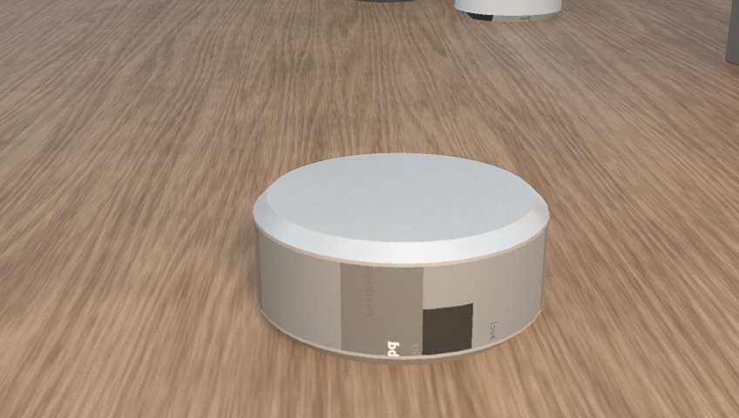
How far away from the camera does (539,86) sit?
1.824ft

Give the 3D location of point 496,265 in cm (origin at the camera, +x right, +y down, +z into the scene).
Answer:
(3.3, 1.4, 25.0)

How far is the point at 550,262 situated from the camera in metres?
0.32

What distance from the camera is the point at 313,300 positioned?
0.831 ft

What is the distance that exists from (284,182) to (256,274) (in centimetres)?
2.9

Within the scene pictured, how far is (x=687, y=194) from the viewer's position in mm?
382

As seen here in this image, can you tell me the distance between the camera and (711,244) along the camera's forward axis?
0.33m

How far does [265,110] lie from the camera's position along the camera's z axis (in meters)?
0.51

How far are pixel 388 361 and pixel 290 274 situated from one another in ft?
0.11

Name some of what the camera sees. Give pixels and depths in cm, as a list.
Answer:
- can [400, 257]: 24.2 cm

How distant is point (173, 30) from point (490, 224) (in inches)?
20.89

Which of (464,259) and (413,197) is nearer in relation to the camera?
(464,259)

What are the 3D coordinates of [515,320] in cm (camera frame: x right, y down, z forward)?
(3.9, 3.0, 26.1)

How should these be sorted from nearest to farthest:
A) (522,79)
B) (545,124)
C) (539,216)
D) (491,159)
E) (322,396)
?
(322,396) → (539,216) → (491,159) → (545,124) → (522,79)

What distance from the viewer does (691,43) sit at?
676mm

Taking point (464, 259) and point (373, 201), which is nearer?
point (464, 259)

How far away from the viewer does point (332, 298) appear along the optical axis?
25.0cm
